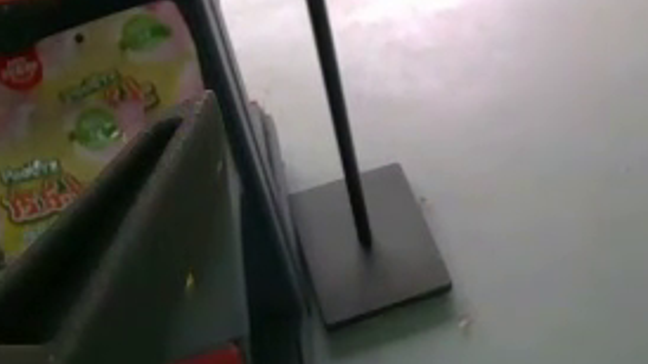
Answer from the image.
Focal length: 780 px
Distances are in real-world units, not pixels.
measured distance the point at (644, 251) to the point at (360, 249) = 51 cm
depth reading for the point at (644, 251) = 133 cm
distance camera to the point at (384, 95) = 166 cm
the point at (325, 223) range from camera = 141 cm
camera range to the point at (360, 249) = 137 cm
Distance (the point at (384, 95), the point at (523, 72)) = 31 cm
